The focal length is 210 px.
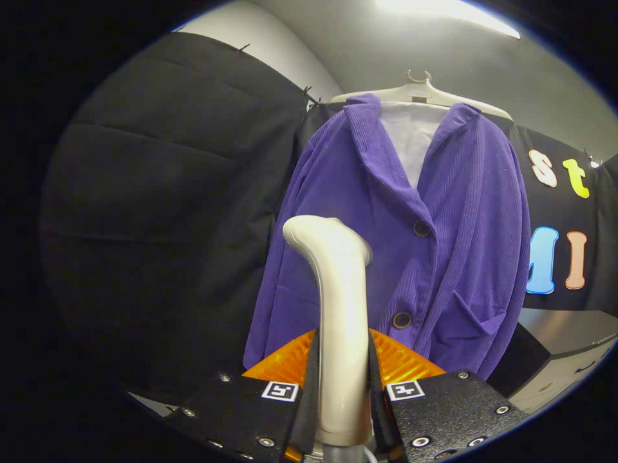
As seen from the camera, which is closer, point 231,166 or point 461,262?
point 461,262

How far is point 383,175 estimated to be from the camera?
22.2cm

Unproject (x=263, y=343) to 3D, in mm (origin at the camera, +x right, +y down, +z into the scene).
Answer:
(-75, 188, 267)

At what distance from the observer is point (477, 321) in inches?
5.97

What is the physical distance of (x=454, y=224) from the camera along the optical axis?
19.4 cm

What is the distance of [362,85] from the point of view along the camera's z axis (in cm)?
213.5

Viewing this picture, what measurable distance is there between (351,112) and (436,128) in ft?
0.430

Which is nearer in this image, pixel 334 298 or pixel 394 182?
pixel 334 298

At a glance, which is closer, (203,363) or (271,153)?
(203,363)

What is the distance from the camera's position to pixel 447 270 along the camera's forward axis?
0.589 feet

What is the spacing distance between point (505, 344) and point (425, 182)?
28.6 centimetres

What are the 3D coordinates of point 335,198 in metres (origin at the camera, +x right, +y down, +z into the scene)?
(0.033, -0.048, 0.262)

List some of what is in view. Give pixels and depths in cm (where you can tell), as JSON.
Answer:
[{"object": "ceiling light", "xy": [445, 9]}, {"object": "cream garment steamer", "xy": [339, 308], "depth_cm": 12.1}, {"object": "purple corduroy jacket", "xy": [439, 218], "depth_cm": 20.3}, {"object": "pale hanger", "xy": [420, 93]}]

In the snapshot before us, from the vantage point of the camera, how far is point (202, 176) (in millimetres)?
655

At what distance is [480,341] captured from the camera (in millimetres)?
149

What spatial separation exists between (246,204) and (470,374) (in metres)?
0.826

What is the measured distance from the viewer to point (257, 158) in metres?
0.839

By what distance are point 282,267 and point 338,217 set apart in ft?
0.344
